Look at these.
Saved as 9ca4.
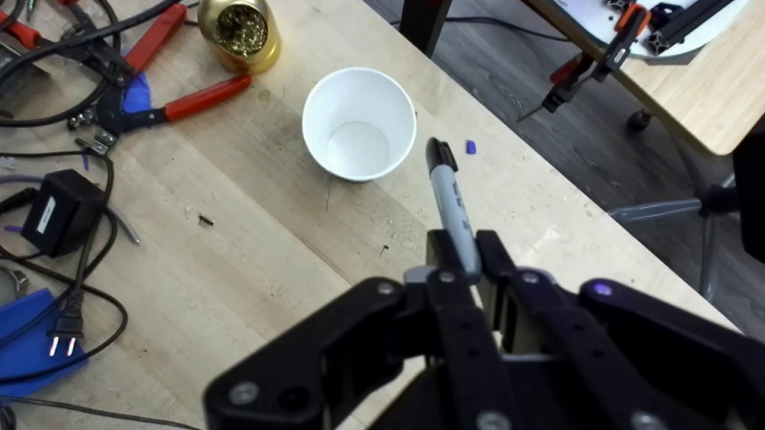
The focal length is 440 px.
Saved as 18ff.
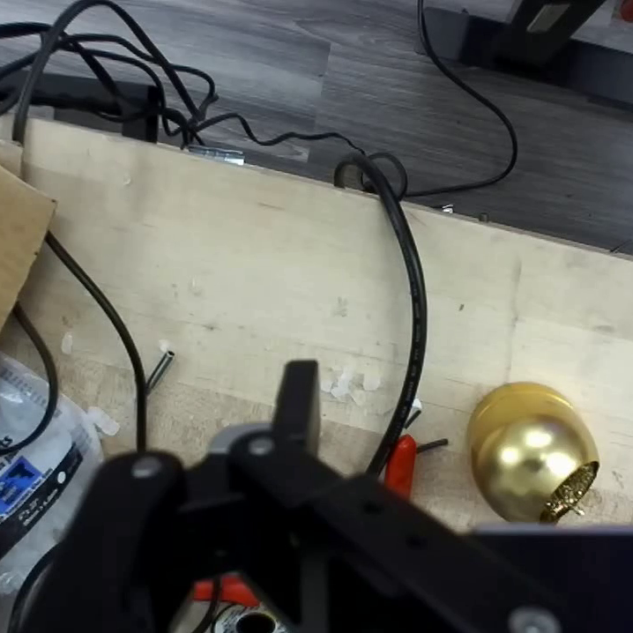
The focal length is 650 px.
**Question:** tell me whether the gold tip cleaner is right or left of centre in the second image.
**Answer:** right

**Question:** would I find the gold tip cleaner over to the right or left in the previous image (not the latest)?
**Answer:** left

